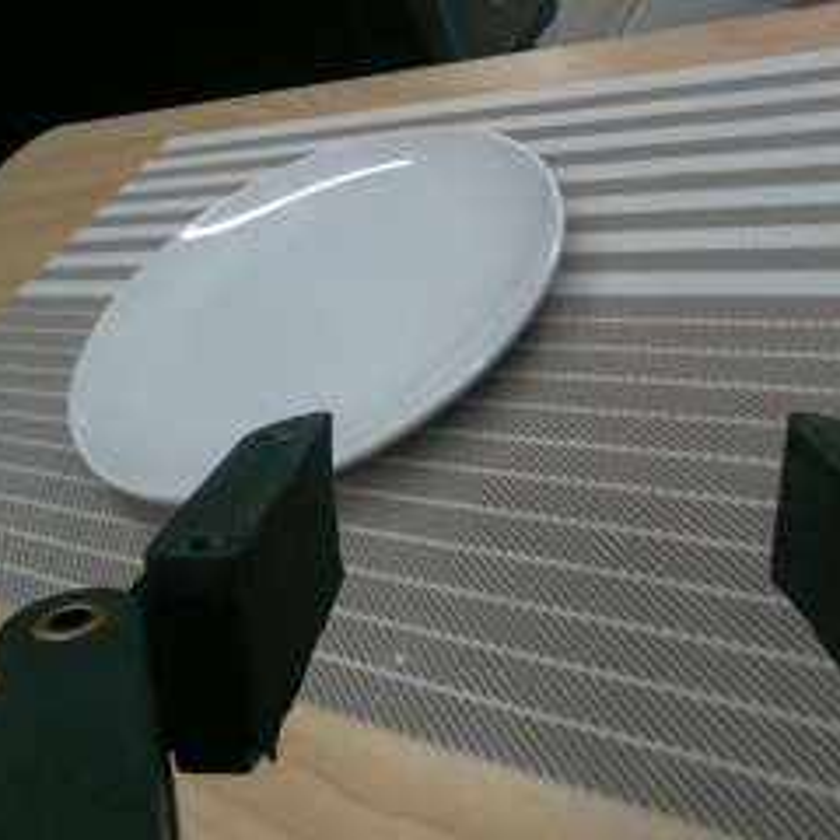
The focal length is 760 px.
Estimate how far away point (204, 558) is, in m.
0.068
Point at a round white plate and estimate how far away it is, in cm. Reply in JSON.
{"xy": [341, 295], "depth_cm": 30.7}
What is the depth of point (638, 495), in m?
0.203
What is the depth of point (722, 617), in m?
0.175
